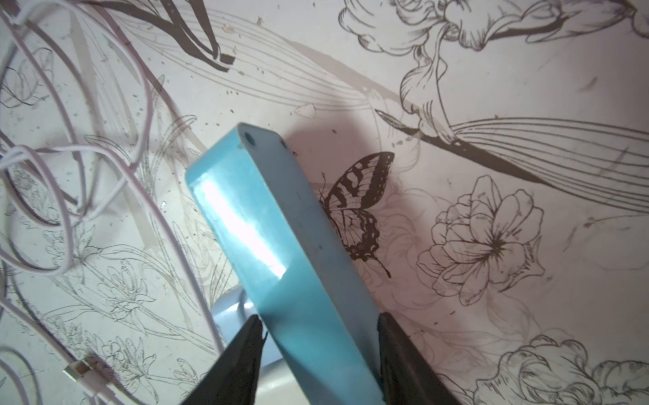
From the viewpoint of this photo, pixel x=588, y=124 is 0.106 m away.
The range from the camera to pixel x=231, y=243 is 0.089 m.
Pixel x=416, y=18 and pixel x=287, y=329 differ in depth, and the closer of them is pixel x=287, y=329.
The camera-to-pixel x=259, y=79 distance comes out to 0.130 m.
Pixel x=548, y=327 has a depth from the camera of 0.119 m.
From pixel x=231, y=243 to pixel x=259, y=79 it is 0.089 m.
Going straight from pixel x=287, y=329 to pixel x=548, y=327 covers 0.137 m.
